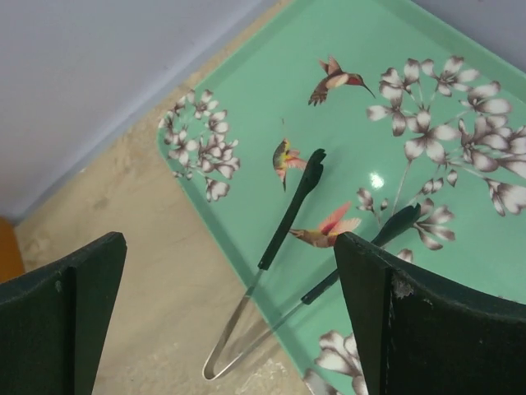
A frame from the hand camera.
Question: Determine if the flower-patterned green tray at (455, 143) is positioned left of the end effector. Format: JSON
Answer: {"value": false}

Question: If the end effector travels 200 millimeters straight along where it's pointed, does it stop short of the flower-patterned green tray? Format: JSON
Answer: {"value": false}

